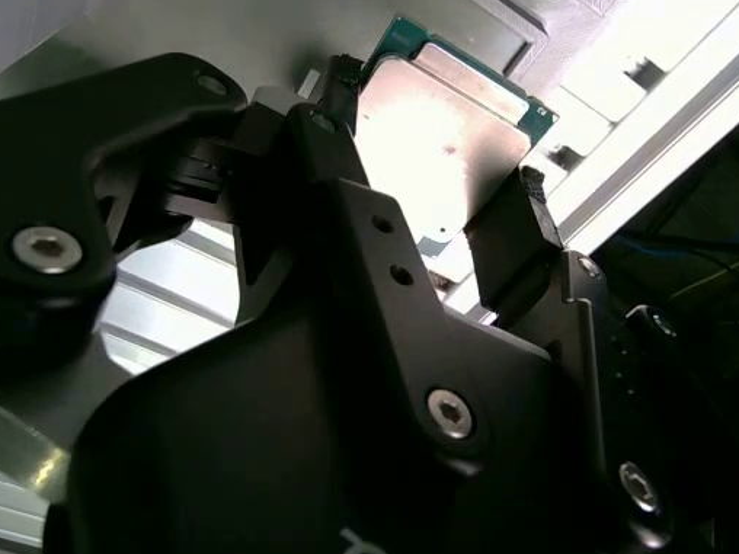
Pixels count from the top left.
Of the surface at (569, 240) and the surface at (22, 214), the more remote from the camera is the surface at (569, 240).
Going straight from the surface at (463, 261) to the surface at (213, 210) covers 16 centimeters.
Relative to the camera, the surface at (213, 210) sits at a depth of 12 centimeters.
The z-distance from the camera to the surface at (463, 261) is 26 centimeters.
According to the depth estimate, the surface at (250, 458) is 6 centimeters from the camera.
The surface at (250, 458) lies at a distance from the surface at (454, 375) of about 3 centimeters.
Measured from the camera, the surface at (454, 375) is 7 centimeters away.
